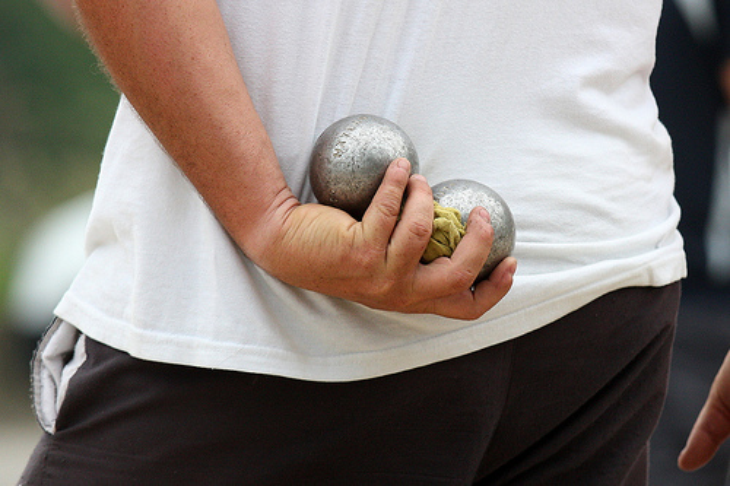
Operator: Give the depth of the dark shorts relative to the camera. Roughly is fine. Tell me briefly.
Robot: I'd say 988 mm.
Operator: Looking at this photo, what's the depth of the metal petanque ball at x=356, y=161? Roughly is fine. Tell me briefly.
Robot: Looks like 903 mm.
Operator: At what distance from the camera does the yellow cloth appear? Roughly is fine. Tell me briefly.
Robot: Estimated at 887 mm.
